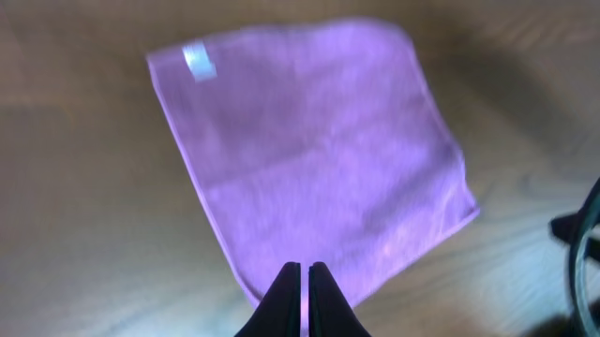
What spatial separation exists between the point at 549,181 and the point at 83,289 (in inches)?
22.41

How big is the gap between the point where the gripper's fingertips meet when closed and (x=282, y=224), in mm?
203

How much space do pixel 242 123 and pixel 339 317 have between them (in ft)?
0.858

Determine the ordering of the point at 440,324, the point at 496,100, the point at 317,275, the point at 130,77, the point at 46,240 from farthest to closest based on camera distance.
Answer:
the point at 496,100 → the point at 440,324 → the point at 130,77 → the point at 46,240 → the point at 317,275

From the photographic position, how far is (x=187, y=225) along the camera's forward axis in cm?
27.4

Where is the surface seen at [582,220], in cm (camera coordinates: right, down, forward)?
(18.5, 3.4, 19.9)

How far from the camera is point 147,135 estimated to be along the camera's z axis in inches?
10.85

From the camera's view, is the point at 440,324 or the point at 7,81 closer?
the point at 7,81

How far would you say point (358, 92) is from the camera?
13.84 inches

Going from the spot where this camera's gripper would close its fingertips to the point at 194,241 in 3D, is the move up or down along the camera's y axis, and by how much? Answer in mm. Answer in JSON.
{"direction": "down", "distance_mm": 31}

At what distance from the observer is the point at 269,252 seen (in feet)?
0.946

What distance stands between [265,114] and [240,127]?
0.030 meters

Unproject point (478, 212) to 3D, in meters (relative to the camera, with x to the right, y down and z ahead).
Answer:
(0.221, 0.054, 0.381)

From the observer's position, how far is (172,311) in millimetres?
258

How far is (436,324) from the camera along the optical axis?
0.336 metres

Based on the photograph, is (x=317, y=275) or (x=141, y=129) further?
(x=141, y=129)

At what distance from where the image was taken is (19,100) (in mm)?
249

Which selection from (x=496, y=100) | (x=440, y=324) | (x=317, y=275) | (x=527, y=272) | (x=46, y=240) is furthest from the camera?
(x=496, y=100)

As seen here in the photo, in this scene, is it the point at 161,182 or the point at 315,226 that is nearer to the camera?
the point at 161,182

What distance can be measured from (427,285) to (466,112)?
230 millimetres

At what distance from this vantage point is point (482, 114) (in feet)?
1.352

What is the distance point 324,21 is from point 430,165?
213 mm

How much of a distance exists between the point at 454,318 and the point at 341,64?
1.046ft

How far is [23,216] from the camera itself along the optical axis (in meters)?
0.237

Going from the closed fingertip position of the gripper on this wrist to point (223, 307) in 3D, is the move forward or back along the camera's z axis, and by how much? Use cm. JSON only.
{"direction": "forward", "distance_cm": 17.6}

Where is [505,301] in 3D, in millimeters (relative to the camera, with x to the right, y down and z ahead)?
(250, 164, 371)

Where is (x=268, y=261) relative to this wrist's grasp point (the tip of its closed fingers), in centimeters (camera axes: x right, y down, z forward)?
(-3.1, 5.3, 19.1)
